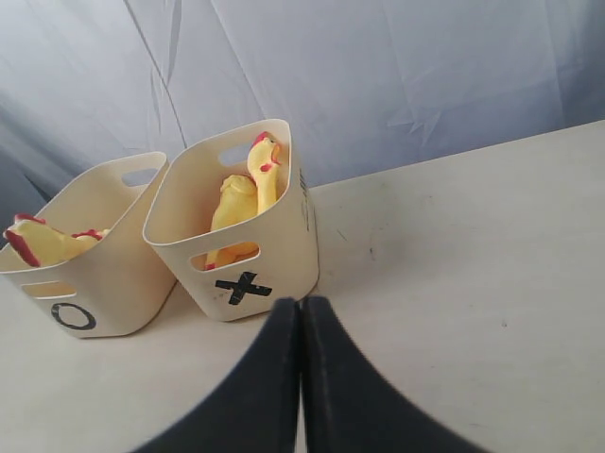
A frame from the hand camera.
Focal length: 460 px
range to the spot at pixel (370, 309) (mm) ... 515
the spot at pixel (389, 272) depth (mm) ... 552
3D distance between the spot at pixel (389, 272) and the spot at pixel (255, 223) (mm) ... 182
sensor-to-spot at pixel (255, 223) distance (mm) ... 470
